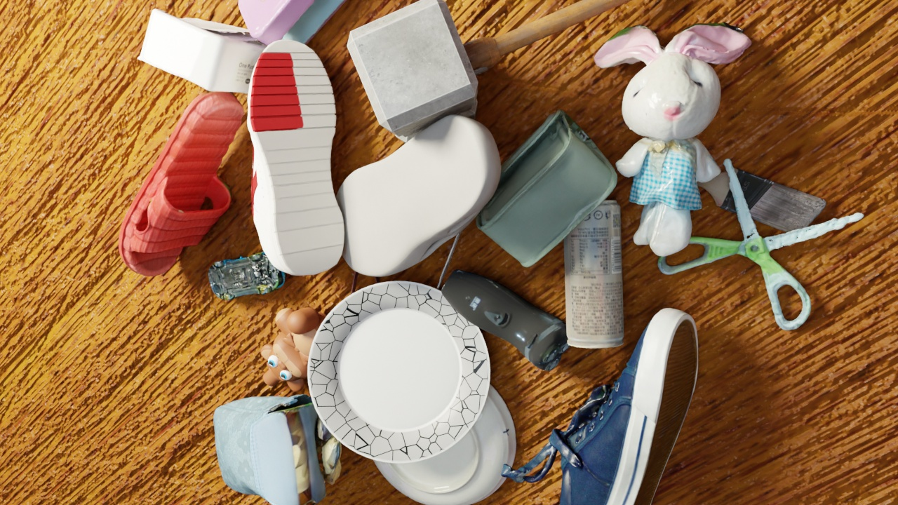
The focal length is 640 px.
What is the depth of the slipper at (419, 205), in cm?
61.4
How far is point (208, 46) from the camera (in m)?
0.620
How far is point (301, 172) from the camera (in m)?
0.636
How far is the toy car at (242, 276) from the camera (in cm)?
75.3
